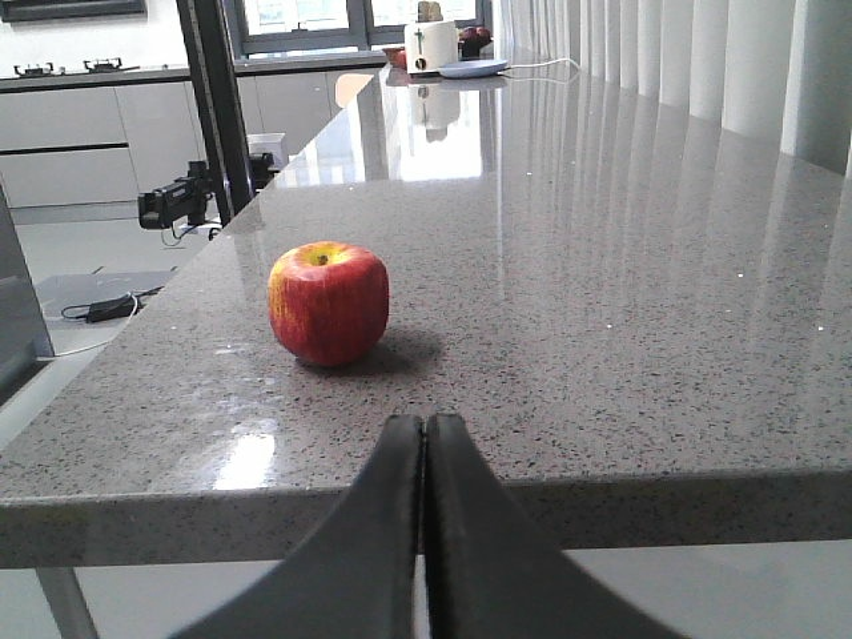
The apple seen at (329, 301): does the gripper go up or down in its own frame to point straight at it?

Down

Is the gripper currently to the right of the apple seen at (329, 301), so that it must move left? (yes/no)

Yes

